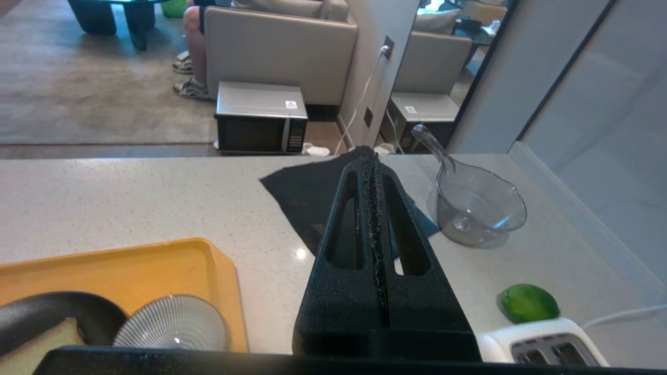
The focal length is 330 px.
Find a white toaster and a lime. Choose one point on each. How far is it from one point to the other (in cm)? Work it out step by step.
White toaster: pixel (542, 346), depth ≈ 33.9 cm
Lime: pixel (529, 301), depth ≈ 51.6 cm
Gap across the image ≈ 9.2 cm
Depth gap = 51.6 - 33.9 = 17.7 cm
Total distance = sqrt(gap across the image^2 + depth gap^2) = sqrt(9.2^2 + 17.7^2) = 19.9 cm
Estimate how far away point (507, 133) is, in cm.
93.7
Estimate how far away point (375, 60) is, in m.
1.751
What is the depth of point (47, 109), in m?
1.865
